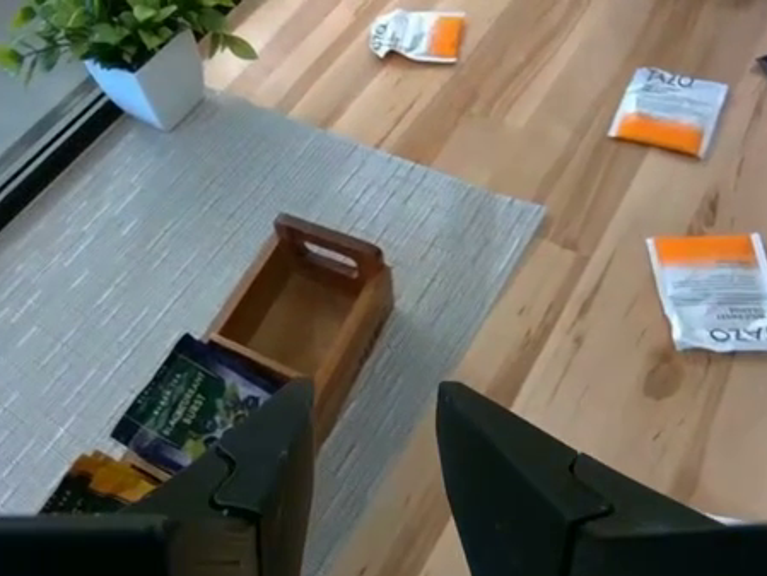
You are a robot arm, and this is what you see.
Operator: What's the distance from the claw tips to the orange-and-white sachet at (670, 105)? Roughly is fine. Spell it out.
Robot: forty-three centimetres
